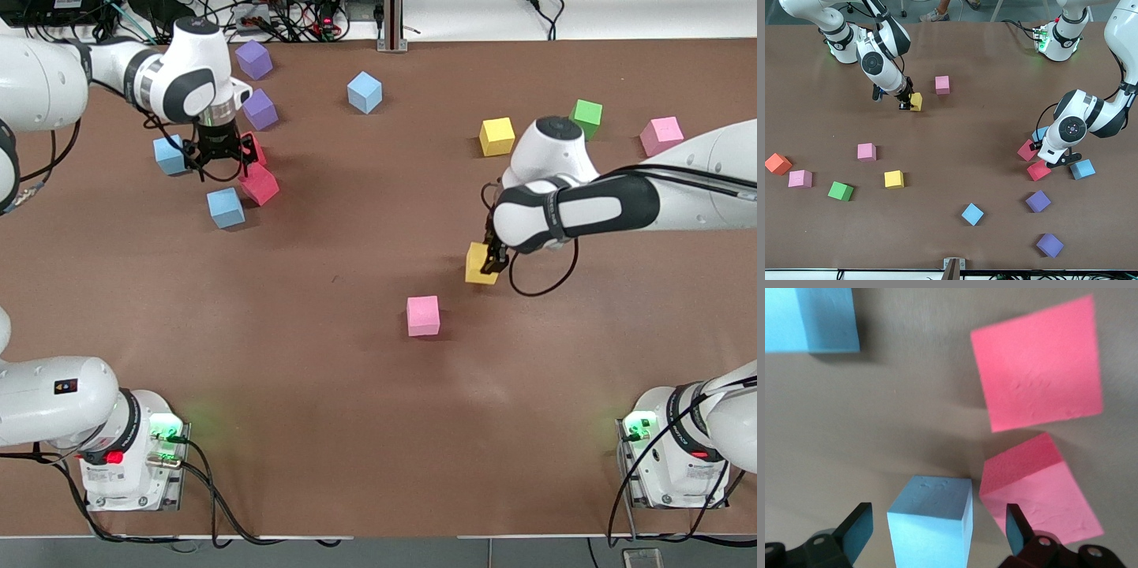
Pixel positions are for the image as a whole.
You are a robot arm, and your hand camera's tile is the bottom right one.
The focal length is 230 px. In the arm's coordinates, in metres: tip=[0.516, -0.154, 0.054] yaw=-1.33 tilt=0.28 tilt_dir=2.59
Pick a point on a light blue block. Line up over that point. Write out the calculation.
Light blue block: at (931, 522)
Spot straight below the gripper: (950, 487)
Offset right in the image ~ -0.008 m
Offset up in the image ~ -0.010 m
Image right, in the arm's axes = (cos(yaw), sin(yaw)) = (cos(-1.33), sin(-1.33)) = (0.238, -0.971)
Image up, in the arm's axes = (-sin(yaw), cos(yaw)) = (0.971, 0.238)
Move = offset right * image right + offset up * image up = -0.008 * (0.238, -0.971) + (-0.010) * (0.971, 0.238) = (-0.012, 0.005) m
Target = tip + move = (0.516, -0.154) + (-0.012, 0.005) = (0.504, -0.149) m
Distance to move = sqrt((-0.012)**2 + 0.005**2) = 0.013 m
Lined up to begin with (within 0.02 m)? 0.013 < 0.02, so yes
